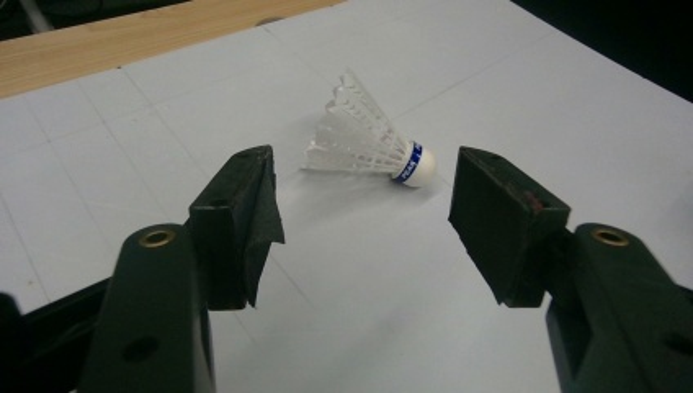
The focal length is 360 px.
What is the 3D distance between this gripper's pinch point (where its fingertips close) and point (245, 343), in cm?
10.2

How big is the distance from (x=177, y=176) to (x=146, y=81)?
0.305 ft

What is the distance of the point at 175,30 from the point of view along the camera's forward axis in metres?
0.324

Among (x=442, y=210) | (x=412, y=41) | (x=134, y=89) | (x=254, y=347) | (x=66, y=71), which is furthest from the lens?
(x=412, y=41)

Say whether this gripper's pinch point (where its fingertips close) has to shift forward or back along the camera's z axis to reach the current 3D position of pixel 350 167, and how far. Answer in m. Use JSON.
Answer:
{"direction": "forward", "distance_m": 0.100}

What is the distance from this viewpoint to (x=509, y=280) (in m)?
0.086

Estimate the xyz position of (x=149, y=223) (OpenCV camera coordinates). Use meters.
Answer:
(-0.105, 0.014, 0.188)

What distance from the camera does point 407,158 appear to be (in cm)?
20.8

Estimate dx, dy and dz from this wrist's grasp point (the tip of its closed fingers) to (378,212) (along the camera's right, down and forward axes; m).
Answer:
(0.014, 0.014, 0.106)

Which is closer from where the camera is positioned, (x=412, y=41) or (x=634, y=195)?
(x=634, y=195)

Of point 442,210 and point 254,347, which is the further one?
point 442,210

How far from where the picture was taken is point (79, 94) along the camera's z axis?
23.5cm

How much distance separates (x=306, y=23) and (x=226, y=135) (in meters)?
0.158

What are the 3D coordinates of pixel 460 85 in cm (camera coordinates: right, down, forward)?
(9.7, -9.5, 30.5)

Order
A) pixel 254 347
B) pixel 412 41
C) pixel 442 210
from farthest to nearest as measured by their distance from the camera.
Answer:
1. pixel 412 41
2. pixel 442 210
3. pixel 254 347

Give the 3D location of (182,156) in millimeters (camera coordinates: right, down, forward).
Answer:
(-101, -25, 217)

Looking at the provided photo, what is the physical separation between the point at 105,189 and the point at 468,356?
21.2cm

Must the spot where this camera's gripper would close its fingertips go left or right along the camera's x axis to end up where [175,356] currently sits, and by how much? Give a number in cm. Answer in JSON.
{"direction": "left", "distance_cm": 2.9}

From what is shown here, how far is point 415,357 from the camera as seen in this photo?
16.7 cm

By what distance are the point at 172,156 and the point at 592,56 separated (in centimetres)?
40.9

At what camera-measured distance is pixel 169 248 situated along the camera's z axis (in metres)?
0.072

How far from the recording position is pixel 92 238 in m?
0.179

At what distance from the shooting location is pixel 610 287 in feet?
0.200

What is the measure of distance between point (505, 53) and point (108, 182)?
35.4 cm

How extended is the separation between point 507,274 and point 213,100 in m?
0.228

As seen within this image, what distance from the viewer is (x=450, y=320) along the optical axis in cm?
18.1

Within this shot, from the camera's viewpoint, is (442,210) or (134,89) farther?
(134,89)
